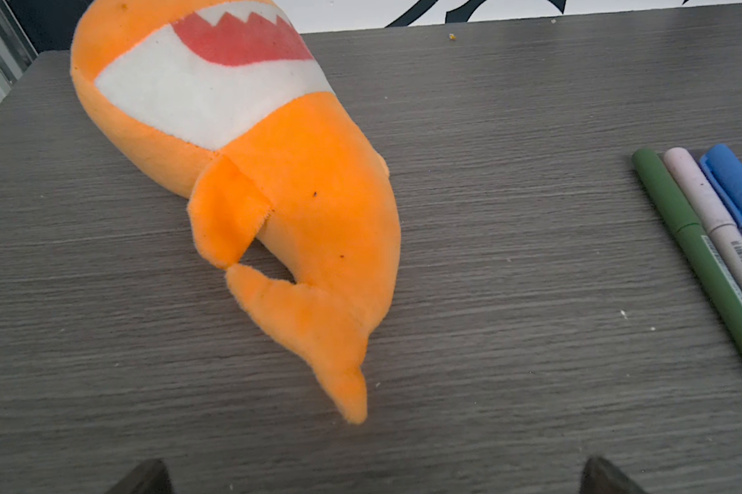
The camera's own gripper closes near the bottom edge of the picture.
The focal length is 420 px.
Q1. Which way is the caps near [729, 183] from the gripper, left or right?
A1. Right

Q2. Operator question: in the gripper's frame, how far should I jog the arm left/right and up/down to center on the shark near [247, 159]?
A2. Left by 50 mm, then up by 37 mm

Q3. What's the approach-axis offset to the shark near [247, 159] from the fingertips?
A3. 118 mm

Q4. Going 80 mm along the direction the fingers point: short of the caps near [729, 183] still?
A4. Yep

